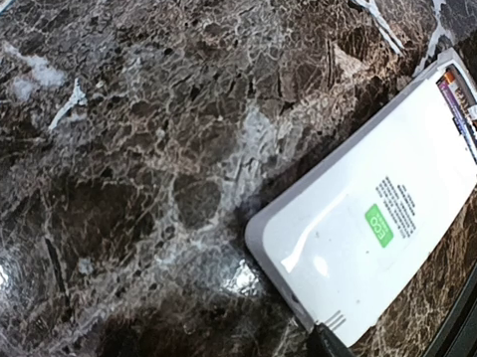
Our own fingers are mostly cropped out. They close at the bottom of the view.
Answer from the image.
### Q: in the gripper's frame, how should the end effector translate to align with the green ECO label at <375, 219>? (Unit: inches)
2.0 inches to the right, 1.1 inches up

